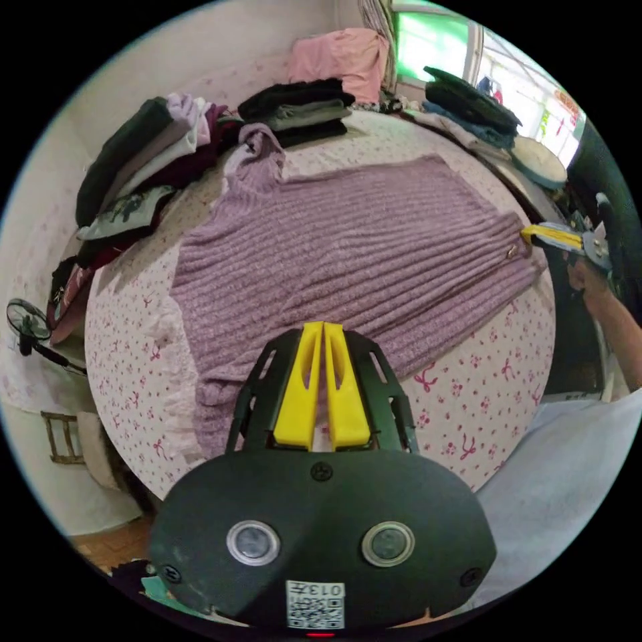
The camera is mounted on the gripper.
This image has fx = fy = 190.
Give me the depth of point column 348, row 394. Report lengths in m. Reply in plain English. Depth: 0.076 metres.
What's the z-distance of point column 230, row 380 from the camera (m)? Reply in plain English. About 0.170 metres.
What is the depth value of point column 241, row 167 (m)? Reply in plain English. Around 0.302 metres.
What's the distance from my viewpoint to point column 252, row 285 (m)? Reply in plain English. 0.204 metres or so.
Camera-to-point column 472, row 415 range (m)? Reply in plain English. Its depth is about 0.154 metres.
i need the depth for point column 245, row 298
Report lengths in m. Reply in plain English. Point column 245, row 298 sits about 0.201 metres away.
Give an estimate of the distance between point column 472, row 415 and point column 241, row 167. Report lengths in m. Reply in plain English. About 0.582 metres.
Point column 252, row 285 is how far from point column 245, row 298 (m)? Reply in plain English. The distance is about 0.017 metres.
